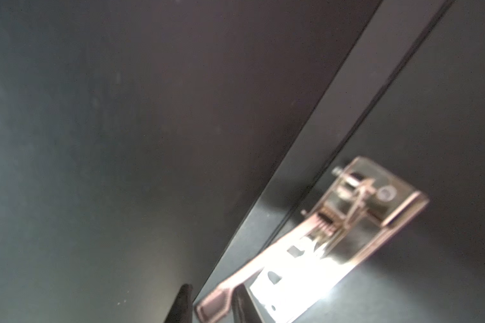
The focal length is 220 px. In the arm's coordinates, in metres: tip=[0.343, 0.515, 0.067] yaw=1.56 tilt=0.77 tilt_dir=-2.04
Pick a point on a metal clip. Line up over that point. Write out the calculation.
Metal clip: pixel (321, 244)
Going straight down, the gripper lands at: (209, 295)
Gap right in the picture ≈ 0.033 m
Gap up in the picture ≈ 0.016 m
Picture right, in the arm's axes = (cos(yaw), sin(yaw)) = (cos(1.56), sin(1.56)) = (0.011, 1.000)
Picture up, in the arm's axes = (-sin(yaw), cos(yaw)) = (-1.000, 0.011)
Move = gap right × picture right + gap up × picture up = 0.033 × (0.011, 1.000) + 0.016 × (-1.000, 0.011) = (-0.016, 0.033) m
New position = tip + move = (0.343, 0.515) + (-0.016, 0.033) = (0.327, 0.548) m
Length of the move = √((-0.016)² + 0.033²) = 0.037 m
Already lined up (within 0.02 m)? 0.037 ≥ 0.02, so no
